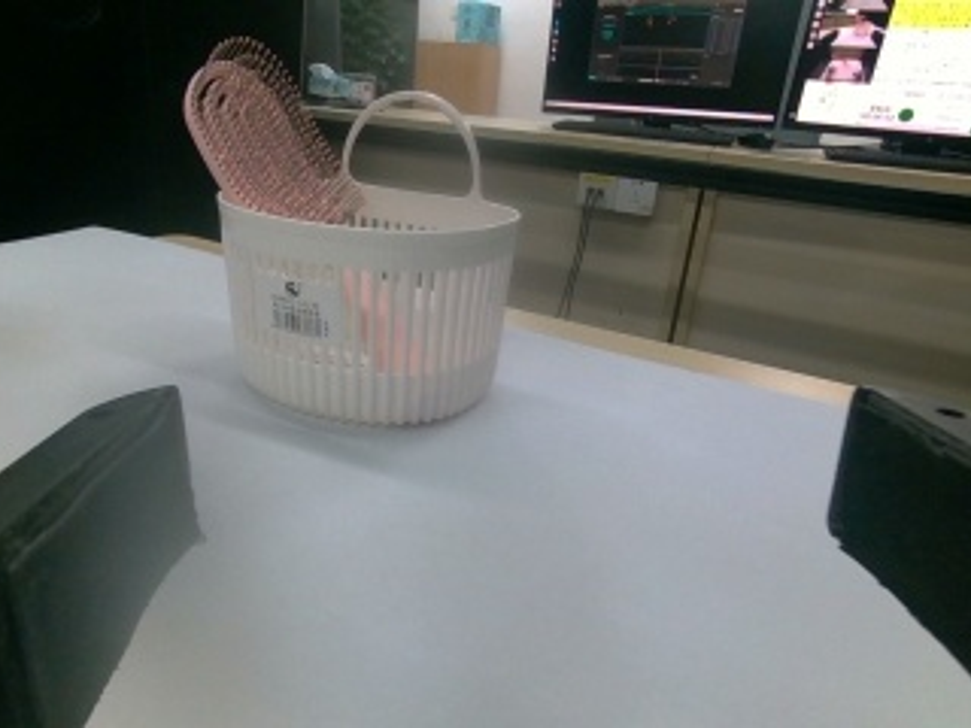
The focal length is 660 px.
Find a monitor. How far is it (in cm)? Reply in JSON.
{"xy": [656, 62], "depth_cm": 165.7}
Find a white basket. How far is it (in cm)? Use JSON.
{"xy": [365, 298], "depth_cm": 29.8}
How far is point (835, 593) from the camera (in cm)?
23.9
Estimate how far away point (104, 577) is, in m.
0.07
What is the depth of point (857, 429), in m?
0.09
